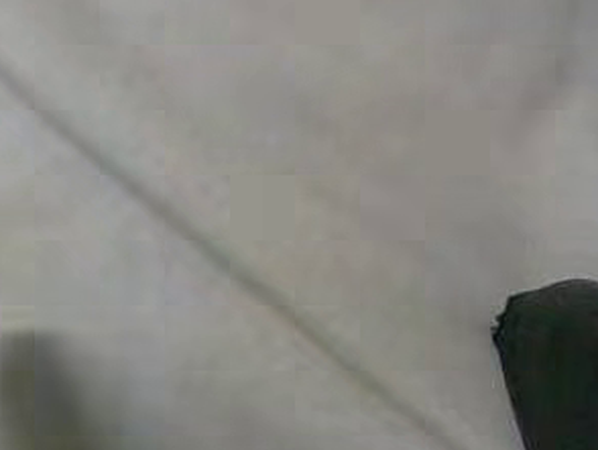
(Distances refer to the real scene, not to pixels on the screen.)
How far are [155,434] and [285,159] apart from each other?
0.042 m

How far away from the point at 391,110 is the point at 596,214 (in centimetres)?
3.0

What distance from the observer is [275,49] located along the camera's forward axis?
0.122m

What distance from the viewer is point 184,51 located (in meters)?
0.122

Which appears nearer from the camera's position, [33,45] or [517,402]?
[517,402]

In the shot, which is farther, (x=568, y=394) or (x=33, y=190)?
(x=33, y=190)

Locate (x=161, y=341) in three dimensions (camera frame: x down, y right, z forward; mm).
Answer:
(16, -19, 113)

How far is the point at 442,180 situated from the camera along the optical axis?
0.118 metres

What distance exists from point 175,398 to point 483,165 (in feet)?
0.172

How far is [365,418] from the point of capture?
10.9 centimetres

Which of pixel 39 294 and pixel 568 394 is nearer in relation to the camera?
pixel 568 394

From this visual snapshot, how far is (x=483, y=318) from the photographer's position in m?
0.113

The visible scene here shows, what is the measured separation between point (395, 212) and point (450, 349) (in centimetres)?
1.9

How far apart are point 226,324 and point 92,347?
0.019 metres

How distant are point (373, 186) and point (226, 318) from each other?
0.027 metres

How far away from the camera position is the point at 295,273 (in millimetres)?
113

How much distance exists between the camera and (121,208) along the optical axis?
0.118 m

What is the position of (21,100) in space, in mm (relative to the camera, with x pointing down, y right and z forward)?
(-19, -43, 124)

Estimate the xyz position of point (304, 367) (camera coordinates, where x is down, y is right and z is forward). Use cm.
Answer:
(1.9, 0.0, 11.1)

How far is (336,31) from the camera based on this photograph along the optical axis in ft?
0.405

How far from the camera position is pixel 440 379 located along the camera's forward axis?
0.110m
